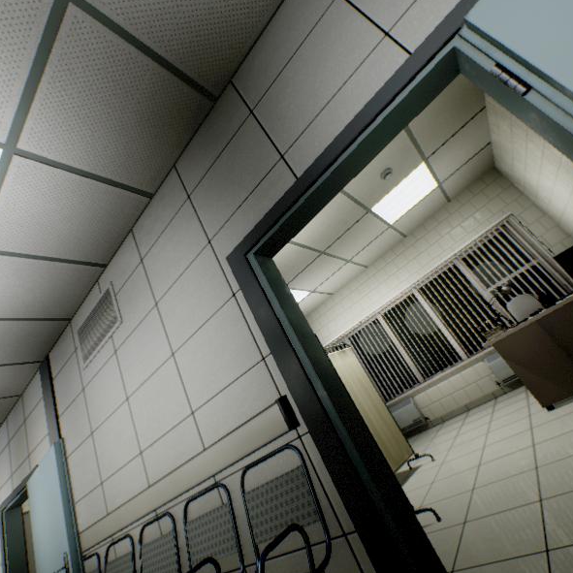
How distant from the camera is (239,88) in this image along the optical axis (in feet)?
7.41

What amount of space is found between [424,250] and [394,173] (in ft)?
7.98

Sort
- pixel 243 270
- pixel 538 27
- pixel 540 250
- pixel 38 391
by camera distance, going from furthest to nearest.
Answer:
pixel 540 250, pixel 38 391, pixel 243 270, pixel 538 27

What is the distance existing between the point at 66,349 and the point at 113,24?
343cm

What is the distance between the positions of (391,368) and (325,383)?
512 cm

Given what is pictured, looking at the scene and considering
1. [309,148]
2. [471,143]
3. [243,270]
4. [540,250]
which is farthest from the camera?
[540,250]

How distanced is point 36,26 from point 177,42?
724mm

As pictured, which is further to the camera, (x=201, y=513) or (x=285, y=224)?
(x=201, y=513)

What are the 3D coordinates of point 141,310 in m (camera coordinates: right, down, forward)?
(-1.31, 0.22, 2.83)

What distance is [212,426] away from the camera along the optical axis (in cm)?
215

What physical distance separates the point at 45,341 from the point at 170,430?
2505 millimetres

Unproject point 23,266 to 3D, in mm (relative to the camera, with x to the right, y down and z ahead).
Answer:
(-2341, -180, 2815)

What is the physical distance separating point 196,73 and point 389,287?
538 cm

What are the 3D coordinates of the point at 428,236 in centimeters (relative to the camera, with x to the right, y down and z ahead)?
(282, -100, 613)

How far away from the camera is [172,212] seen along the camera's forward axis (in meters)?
2.65

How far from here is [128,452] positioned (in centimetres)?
277

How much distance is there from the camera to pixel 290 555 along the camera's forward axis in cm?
170

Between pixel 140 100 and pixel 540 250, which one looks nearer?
pixel 140 100

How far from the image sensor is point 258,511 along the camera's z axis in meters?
1.75

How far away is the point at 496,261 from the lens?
5.55 metres

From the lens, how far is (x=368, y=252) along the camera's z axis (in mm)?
6133

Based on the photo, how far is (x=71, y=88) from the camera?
6.34 feet

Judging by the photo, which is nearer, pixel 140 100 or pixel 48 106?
pixel 48 106
